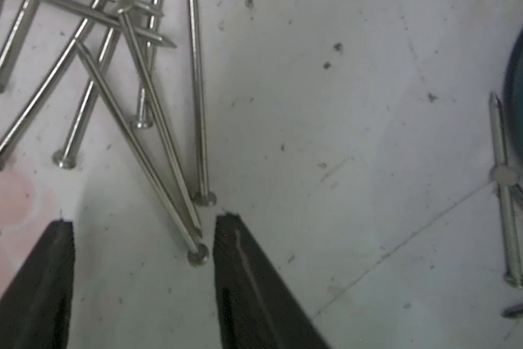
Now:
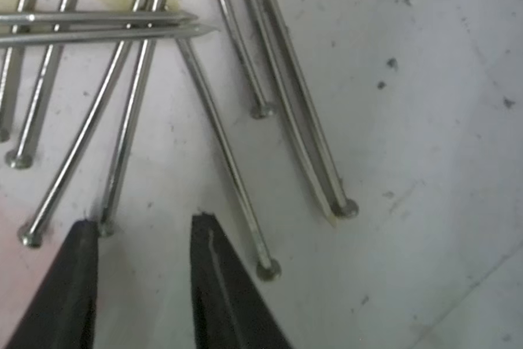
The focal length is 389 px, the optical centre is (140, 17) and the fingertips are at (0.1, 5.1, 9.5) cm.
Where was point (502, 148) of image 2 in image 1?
[422, 136]
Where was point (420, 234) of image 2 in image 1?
[345, 204]
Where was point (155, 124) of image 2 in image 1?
[124, 70]
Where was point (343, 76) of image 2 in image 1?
[295, 52]
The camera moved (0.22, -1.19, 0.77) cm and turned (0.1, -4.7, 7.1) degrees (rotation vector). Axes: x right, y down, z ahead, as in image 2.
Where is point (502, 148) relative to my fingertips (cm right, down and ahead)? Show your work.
Same point in image 1: (422, 136)
Lens distortion: small
Corrected for the turn = (422, 136) rotated by (-0.1, 4.7, -7.1) degrees = (488, 105)
Shift in y = 105 - 148 = -43 px
Pixels from centre = 105 - 17 = 88 px
Depth = (focal length × move down - pixels from centre × move ahead) / shift = (389 × (-1.19) - 88 × 0.77) / (-43) = (-462.91 - 67.76) / (-43) = -530.67 / (-43) = 12.3 cm
Right of the camera ≈ 11.5 cm
Down from the camera ≈ 3.9 cm
Offset = (right, down, depth) - fingertips = (11.5, 3.9, 12.3) - (0.1, 5.1, 9.5) = (11.4, -1.2, 2.8) cm
Would closing now pinch that exact spot? no
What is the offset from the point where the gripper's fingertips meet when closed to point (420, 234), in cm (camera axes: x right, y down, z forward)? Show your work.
Same point in image 1: (345, 204)
Lens distortion: small
Corrected for the turn = (345, 204) rotated by (-0.1, 4.7, -7.1) degrees = (411, 184)
Shift in y = 184 - 234 = -50 px
Pixels from centre = 184 - 17 = 167 px
Depth = (focal length × move down - pixels from centre × move ahead) / shift = (389 × (-1.19) - 167 × 0.77) / (-50) = (-462.91 - 128.59) / (-50) = -591.5 / (-50) = 11.8 cm
Right of the camera ≈ 8.5 cm
Down from the camera ≈ 6.2 cm
Offset = (right, down, depth) - fingertips = (8.5, 6.2, 11.8) - (0.1, 5.1, 9.5) = (8.4, 1.1, 2.3) cm
Would closing now pinch that exact spot? no
